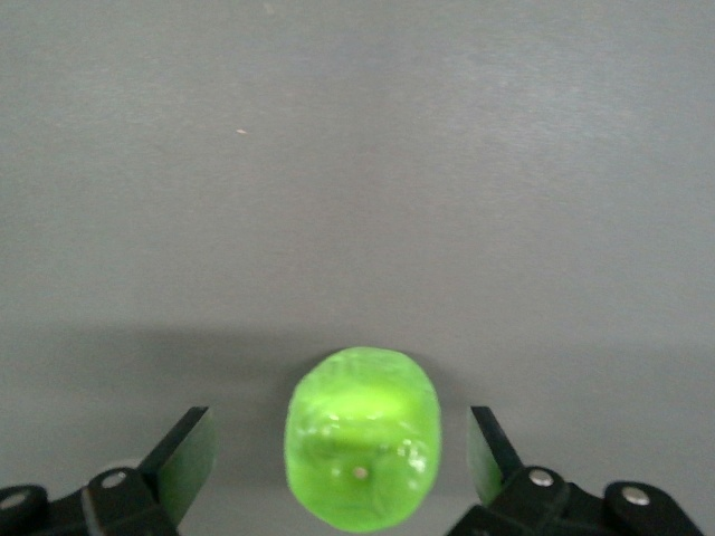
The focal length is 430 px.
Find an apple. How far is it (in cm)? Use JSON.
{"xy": [364, 430], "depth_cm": 17.1}
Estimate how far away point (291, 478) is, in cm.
18.3
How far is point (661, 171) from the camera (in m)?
0.229
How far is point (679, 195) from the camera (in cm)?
22.9
